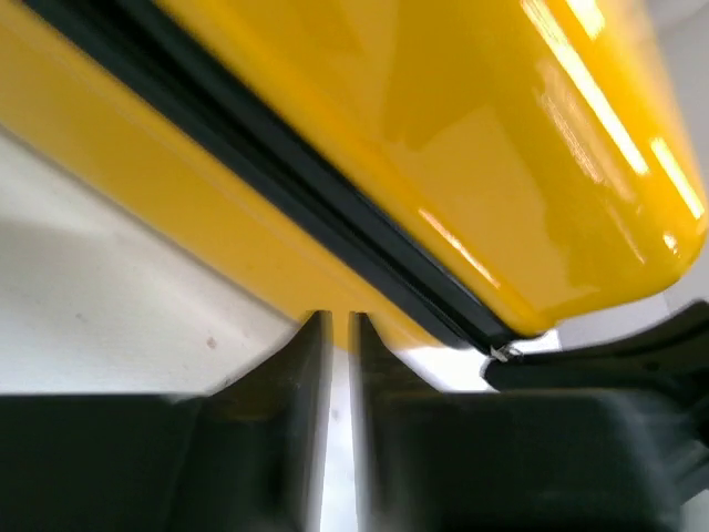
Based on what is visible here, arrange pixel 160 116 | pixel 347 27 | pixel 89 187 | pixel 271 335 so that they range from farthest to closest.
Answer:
pixel 271 335 → pixel 89 187 → pixel 160 116 → pixel 347 27

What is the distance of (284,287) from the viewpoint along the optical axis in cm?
25.6

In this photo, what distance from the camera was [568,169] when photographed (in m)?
0.155

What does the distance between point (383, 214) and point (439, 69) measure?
0.210ft

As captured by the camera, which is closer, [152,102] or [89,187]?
[152,102]

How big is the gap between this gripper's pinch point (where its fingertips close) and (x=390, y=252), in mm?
62

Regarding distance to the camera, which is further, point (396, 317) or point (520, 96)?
point (396, 317)

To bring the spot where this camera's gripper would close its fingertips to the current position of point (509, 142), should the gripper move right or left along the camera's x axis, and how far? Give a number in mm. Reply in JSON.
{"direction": "right", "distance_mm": 58}

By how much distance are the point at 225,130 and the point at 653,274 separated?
187 millimetres

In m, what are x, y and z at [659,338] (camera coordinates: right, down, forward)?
(0.164, 0.036, 0.233)

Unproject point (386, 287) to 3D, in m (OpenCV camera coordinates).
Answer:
(0.014, 0.008, 0.221)

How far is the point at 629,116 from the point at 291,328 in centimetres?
23.5

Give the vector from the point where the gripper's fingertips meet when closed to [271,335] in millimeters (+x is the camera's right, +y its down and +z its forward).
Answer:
(-53, 27, 148)

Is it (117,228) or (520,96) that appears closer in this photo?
(520,96)

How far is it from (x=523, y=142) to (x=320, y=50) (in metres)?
0.075

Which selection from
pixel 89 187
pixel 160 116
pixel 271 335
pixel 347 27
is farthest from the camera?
pixel 271 335

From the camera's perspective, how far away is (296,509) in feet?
0.277

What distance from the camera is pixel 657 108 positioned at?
157mm

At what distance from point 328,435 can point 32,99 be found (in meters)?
0.255

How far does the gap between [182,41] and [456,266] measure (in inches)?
5.55

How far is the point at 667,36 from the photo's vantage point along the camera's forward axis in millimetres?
700

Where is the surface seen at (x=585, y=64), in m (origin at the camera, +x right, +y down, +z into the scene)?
(0.071, -0.065, 0.134)

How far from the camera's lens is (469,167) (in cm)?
16.0

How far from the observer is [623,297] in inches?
7.90

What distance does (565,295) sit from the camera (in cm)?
20.8

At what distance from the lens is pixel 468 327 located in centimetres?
23.7

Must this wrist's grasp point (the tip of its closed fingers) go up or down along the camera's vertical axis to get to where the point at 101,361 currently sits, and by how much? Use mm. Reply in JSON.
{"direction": "down", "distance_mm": 29}
